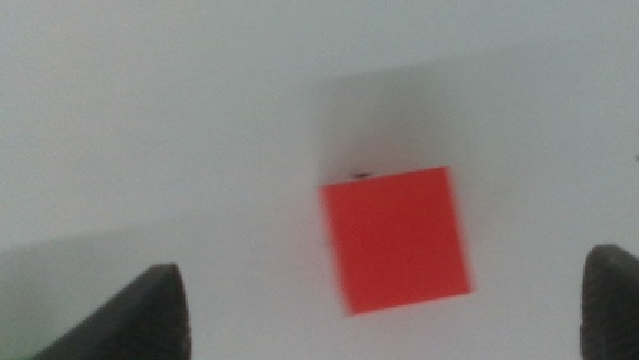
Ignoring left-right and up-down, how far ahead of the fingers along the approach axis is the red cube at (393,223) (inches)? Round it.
5 in
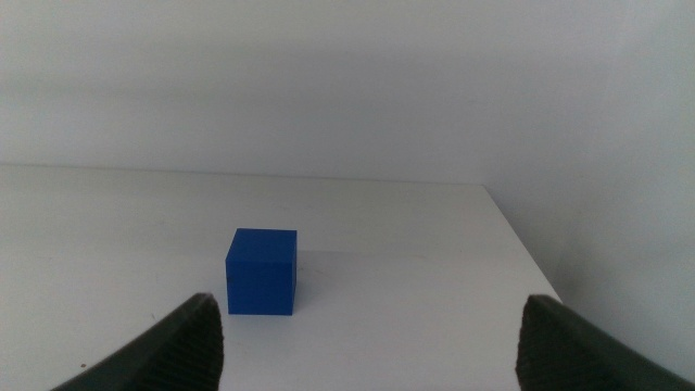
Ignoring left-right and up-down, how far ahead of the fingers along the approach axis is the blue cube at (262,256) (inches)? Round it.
9 in
